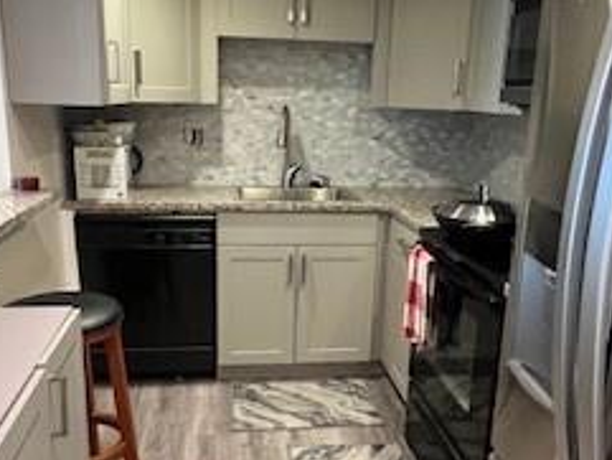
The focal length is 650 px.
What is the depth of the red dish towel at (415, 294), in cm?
253.9
